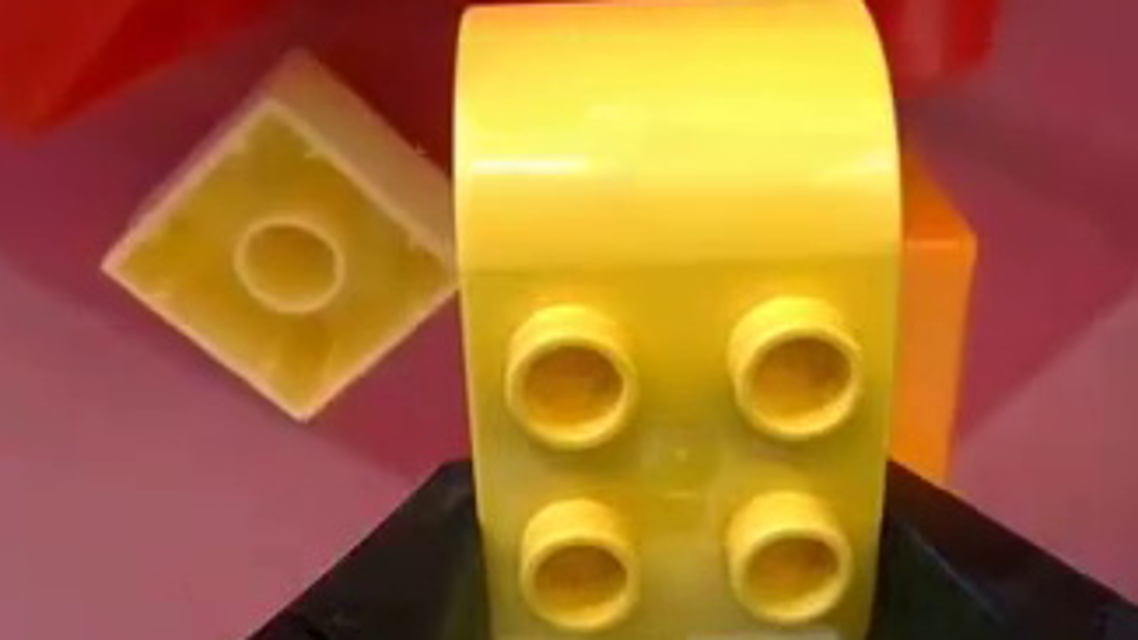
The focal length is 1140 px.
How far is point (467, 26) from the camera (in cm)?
8.9
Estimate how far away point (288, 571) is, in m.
0.19
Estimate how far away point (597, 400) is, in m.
0.09
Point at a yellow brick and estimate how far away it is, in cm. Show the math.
Location: (674, 127)
Endpoints: (469, 351), (895, 334)
Apparent span = √((895 - 469)² + (351 - 334)²) = 426 px
Physical span ≈ 3.1 cm
Distance from the camera = focal length × physical span / apparent span = 1140 × 3.1 / 426 = 8.3 cm
